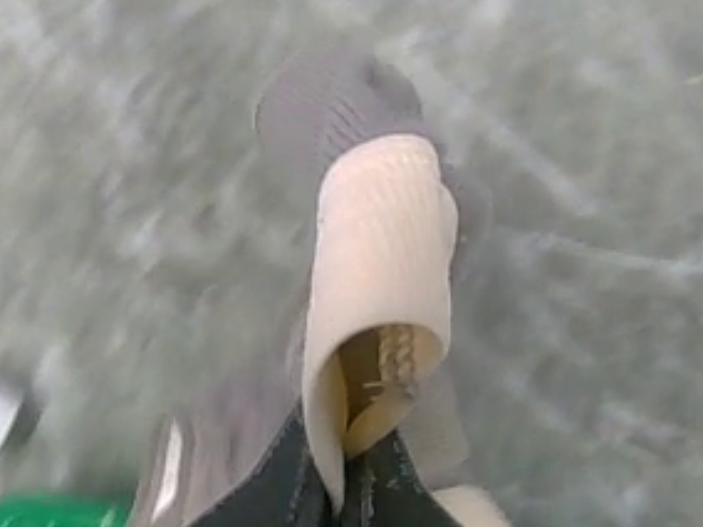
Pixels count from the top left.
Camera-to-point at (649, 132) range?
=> 17 inches.
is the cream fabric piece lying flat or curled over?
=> It's curled over into a loop with an open end facing the camera.
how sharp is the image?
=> It's fairly soft and blurry, especially the background surface.
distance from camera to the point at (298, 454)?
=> 5 inches.
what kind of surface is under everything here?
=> Mottled grey-green, marble-like surface
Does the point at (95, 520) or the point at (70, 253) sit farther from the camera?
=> The point at (70, 253).
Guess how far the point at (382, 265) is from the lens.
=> 4 inches.
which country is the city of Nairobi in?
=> Nairobi is in Kenya.
